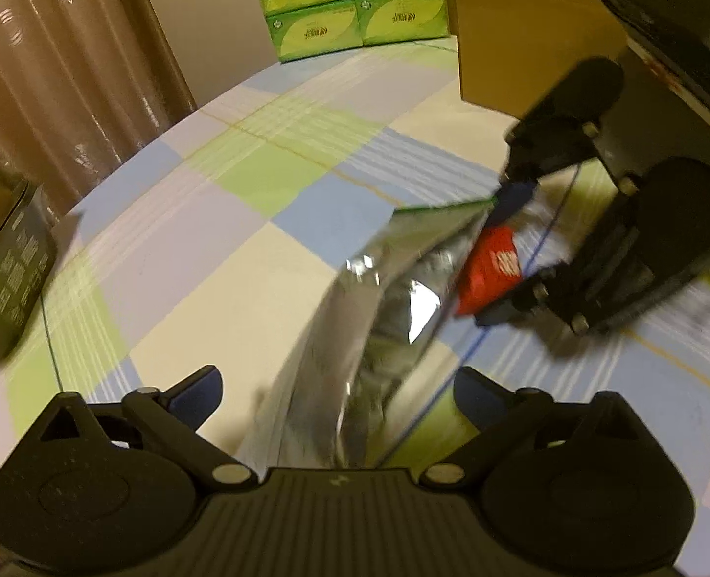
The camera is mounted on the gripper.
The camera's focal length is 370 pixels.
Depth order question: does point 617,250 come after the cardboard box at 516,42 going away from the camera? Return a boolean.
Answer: False
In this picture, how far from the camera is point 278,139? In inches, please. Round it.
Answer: 13 inches.
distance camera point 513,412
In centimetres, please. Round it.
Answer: It's about 8 centimetres away.
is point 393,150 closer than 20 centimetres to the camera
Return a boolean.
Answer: False
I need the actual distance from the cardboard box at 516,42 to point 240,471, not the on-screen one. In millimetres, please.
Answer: Roughly 337 millimetres in a straight line.
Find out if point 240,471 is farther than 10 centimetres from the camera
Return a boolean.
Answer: False
